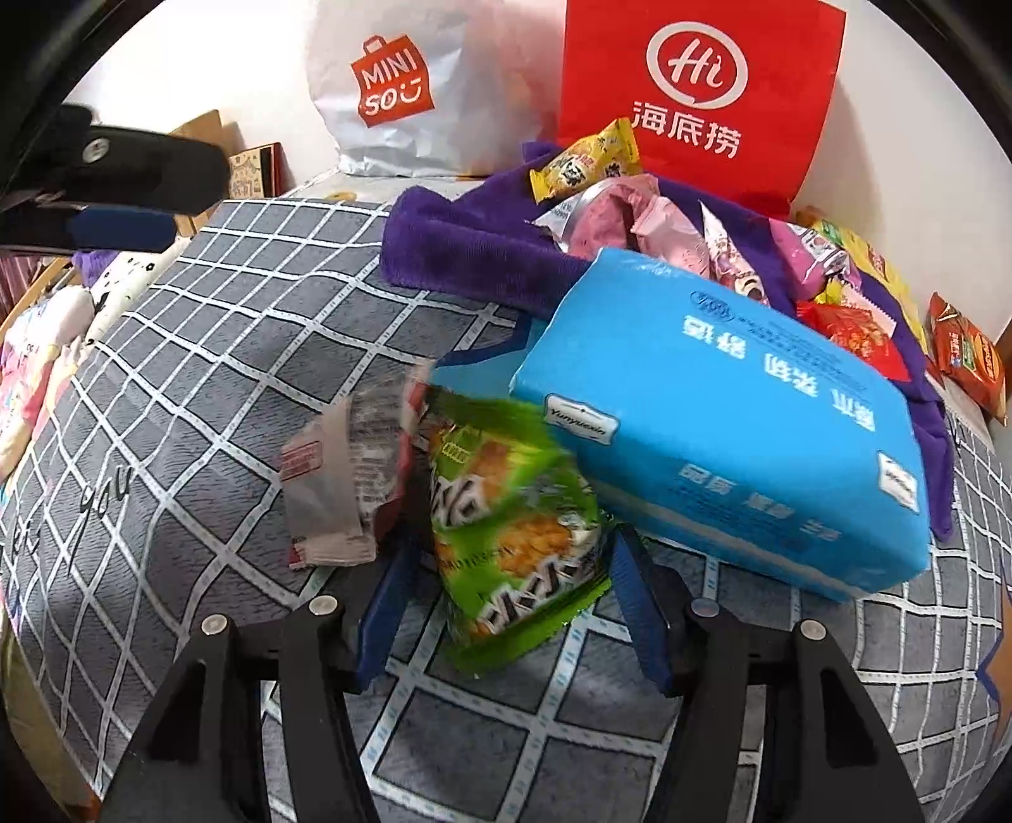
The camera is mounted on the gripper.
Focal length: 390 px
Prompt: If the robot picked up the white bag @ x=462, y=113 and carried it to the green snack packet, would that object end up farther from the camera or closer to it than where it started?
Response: closer

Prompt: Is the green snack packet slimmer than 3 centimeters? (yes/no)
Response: no

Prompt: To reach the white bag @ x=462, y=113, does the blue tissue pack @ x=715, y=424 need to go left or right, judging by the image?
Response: left

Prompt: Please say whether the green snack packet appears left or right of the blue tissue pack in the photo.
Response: left

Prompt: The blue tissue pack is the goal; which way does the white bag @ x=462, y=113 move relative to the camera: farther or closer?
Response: closer

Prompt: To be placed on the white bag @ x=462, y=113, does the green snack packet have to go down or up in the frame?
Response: up

